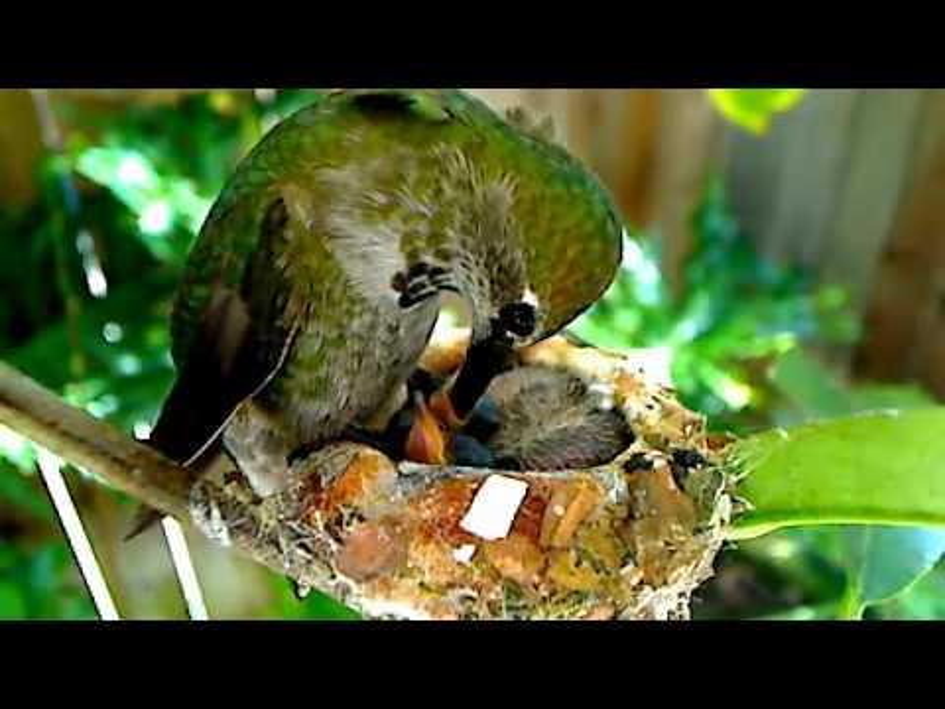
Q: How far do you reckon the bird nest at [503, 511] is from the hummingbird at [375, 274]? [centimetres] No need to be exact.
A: 3 cm
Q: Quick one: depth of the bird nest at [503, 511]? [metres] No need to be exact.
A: 0.16 m
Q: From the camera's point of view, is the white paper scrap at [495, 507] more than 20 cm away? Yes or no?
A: no
